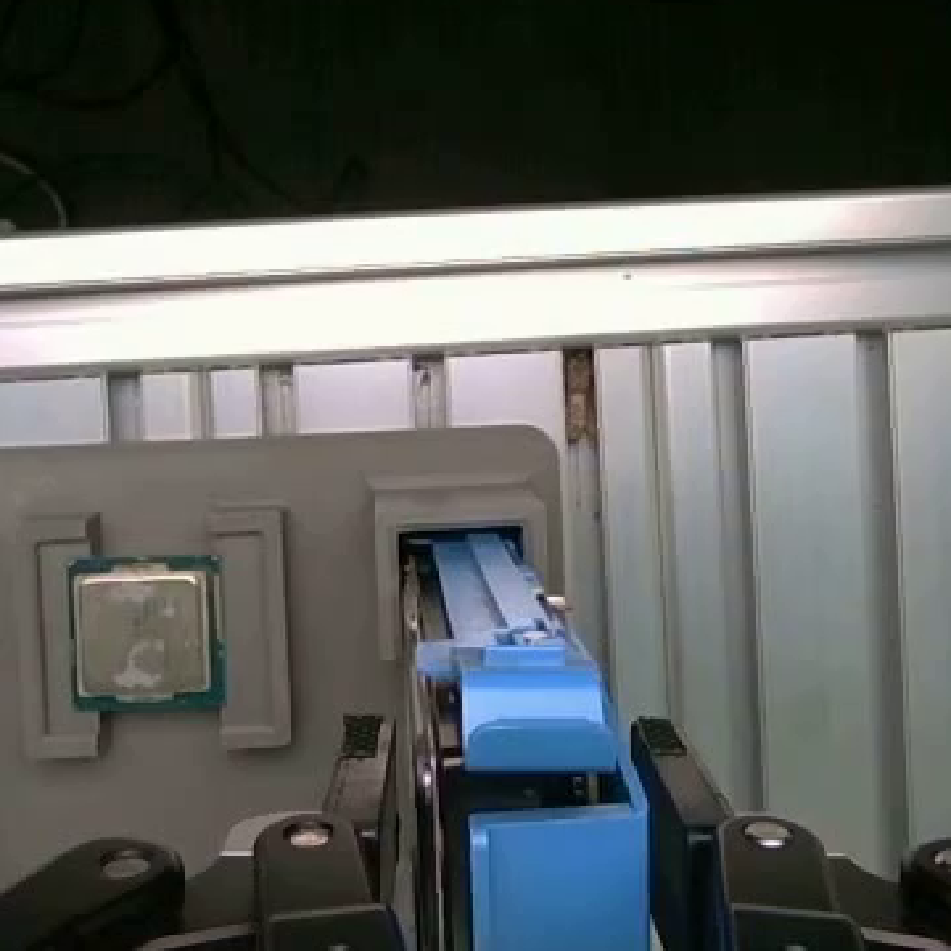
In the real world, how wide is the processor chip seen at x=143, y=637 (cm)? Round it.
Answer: Approximately 4 centimeters
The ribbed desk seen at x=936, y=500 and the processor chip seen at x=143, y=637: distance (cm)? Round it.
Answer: Approximately 21 centimeters
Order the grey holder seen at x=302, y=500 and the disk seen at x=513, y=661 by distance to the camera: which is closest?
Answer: The disk
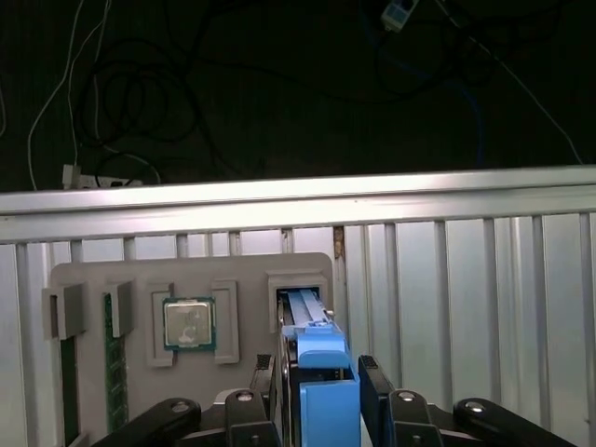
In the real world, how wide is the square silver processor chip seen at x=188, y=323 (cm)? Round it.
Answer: Approximately 4 centimeters
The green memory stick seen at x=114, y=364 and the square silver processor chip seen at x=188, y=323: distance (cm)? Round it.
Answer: Approximately 6 centimeters
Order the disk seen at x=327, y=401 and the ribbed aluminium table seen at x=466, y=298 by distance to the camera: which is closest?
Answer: The disk
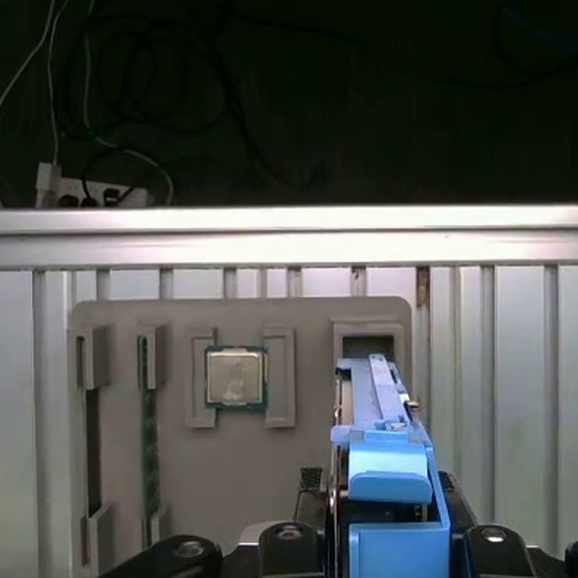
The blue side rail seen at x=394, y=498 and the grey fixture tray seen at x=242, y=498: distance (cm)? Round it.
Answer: Approximately 26 centimeters
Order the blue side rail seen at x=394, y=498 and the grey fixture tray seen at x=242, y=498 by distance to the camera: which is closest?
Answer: The blue side rail
